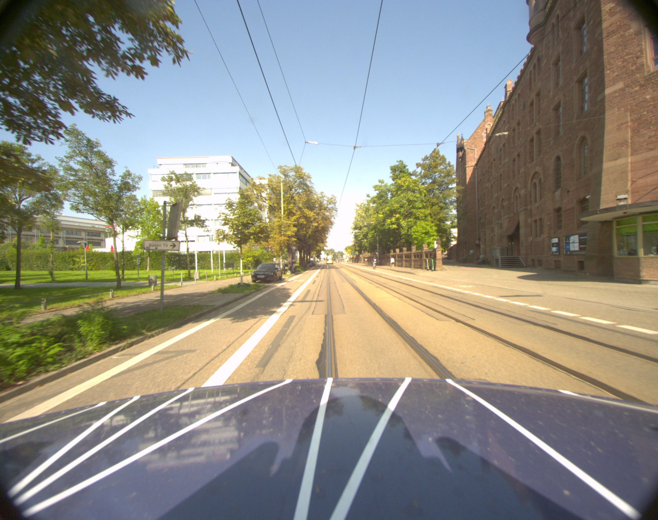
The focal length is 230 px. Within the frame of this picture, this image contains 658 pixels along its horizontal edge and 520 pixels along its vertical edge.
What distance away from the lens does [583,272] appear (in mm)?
14435

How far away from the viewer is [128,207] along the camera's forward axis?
19.8 metres

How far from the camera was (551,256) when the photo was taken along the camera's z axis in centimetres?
1815

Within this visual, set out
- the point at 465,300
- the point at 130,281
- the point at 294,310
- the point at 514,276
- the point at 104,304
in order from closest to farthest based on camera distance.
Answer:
the point at 294,310 → the point at 465,300 → the point at 104,304 → the point at 514,276 → the point at 130,281

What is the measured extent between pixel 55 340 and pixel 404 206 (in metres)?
36.8

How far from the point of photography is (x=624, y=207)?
31.7 ft

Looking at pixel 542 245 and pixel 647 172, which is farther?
pixel 542 245

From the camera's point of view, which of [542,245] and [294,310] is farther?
[542,245]

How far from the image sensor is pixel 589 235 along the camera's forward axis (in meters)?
13.1

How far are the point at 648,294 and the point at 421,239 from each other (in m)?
24.6

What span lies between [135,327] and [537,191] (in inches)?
1194

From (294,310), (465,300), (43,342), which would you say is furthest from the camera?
(465,300)

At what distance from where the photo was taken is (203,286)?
53.2ft

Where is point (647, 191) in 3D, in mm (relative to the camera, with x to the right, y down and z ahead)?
(15271, -3416, 11121)

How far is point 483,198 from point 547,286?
3631 cm

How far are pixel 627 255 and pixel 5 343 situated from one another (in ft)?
63.8

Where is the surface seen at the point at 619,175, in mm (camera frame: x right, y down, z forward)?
(14770, -4445, 11784)

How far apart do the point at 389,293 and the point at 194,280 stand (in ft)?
53.1

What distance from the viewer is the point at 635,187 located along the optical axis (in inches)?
450

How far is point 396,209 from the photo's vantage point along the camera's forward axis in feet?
119

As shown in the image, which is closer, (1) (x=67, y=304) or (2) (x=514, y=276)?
(1) (x=67, y=304)

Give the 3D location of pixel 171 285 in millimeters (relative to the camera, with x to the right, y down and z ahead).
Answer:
(-11371, 1624, 16540)

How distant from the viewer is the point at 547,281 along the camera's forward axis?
13.0 meters
